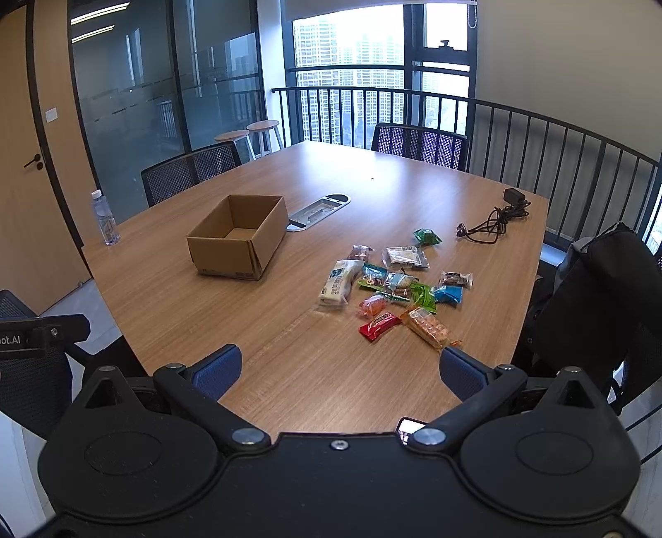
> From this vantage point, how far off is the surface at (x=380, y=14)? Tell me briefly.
About 170.2 cm from the camera.
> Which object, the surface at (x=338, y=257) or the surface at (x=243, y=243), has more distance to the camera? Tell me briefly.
The surface at (x=338, y=257) lies farther out.
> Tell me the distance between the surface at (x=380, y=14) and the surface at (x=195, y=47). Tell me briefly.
Estimated: 147.6 cm.
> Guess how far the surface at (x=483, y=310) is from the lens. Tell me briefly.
Close to 53.0 cm.
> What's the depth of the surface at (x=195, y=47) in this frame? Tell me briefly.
Roughly 178.3 cm from the viewpoint.
